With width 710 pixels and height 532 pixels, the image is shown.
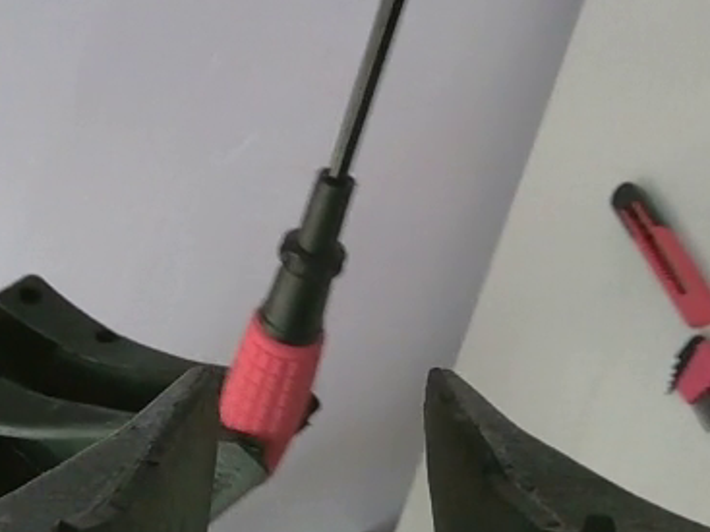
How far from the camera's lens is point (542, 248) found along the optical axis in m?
0.70

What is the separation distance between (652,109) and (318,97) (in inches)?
12.86

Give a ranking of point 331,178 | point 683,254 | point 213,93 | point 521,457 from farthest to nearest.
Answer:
1. point 213,93
2. point 683,254
3. point 331,178
4. point 521,457

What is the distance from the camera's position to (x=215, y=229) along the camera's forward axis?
750 mm

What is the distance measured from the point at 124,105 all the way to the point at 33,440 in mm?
573

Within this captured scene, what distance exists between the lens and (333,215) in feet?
0.54

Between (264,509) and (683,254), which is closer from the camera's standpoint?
(683,254)

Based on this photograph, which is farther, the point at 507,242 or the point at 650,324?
the point at 507,242

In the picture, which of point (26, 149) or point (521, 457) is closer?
point (521, 457)

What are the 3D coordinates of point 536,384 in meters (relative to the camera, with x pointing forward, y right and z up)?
(0.618, 0.148, -0.097)

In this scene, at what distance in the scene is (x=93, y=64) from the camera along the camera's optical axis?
716 millimetres

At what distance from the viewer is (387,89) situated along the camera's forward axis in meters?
0.81

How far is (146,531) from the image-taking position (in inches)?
3.34

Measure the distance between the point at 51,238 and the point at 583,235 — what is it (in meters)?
0.48

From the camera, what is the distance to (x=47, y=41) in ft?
2.31

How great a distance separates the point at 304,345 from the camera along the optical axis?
0.18 m

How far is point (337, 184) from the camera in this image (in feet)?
0.53

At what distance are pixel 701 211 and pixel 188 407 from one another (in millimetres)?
486

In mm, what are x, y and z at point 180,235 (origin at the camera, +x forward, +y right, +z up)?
(740, -171, 30)

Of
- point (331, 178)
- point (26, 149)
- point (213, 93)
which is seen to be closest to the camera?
point (331, 178)

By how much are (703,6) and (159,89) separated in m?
0.48

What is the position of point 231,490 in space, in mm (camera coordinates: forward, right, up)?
(192, -32, -58)

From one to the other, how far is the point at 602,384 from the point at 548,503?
49.1 centimetres
